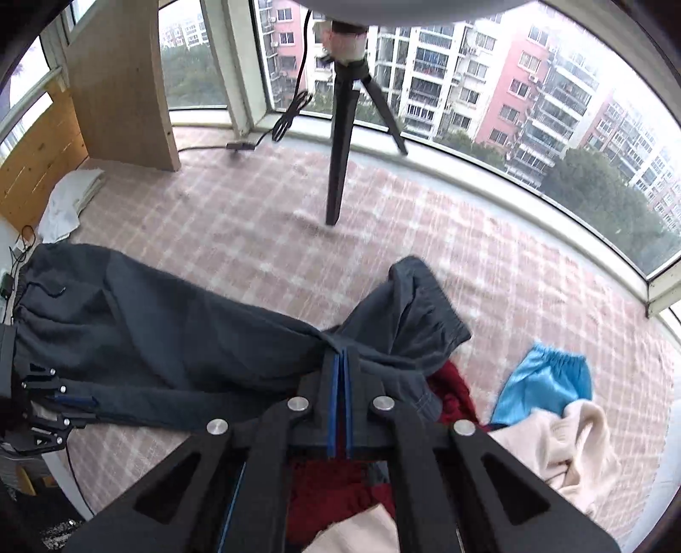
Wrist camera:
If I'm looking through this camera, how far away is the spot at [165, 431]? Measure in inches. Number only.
8.1

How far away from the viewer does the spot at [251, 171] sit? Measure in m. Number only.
0.348

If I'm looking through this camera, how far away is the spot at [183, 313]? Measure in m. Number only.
0.225

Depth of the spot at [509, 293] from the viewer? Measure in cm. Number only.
27.0

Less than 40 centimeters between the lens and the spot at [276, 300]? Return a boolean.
true

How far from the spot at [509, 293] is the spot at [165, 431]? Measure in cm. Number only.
42.8

